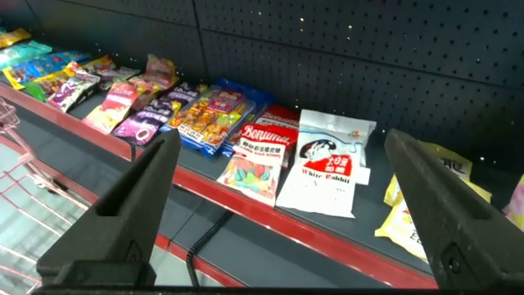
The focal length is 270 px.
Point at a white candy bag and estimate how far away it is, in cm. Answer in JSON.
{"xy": [328, 170], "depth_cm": 50.4}
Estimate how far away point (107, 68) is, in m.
0.891
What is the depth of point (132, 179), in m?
0.092
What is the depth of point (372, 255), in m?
0.435
